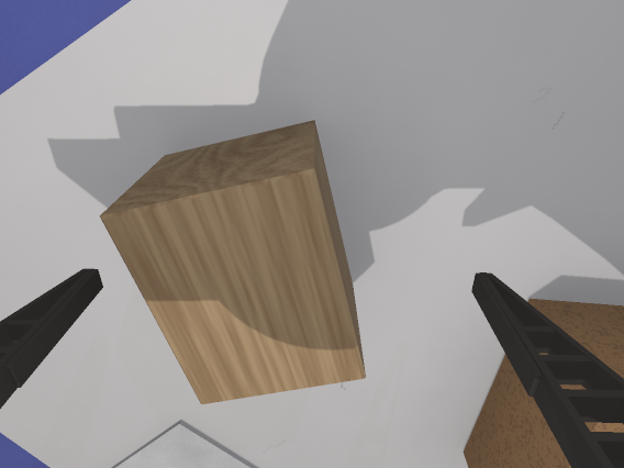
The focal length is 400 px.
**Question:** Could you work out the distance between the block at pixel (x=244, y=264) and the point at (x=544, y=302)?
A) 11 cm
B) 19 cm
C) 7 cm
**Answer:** A) 11 cm

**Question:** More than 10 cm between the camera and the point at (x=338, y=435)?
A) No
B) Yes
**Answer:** B) Yes

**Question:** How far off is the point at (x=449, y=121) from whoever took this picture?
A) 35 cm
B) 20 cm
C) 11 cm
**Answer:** C) 11 cm

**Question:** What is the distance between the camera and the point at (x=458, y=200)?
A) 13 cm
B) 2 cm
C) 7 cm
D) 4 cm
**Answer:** A) 13 cm

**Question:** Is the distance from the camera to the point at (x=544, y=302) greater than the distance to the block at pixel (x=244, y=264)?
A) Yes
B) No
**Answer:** A) Yes

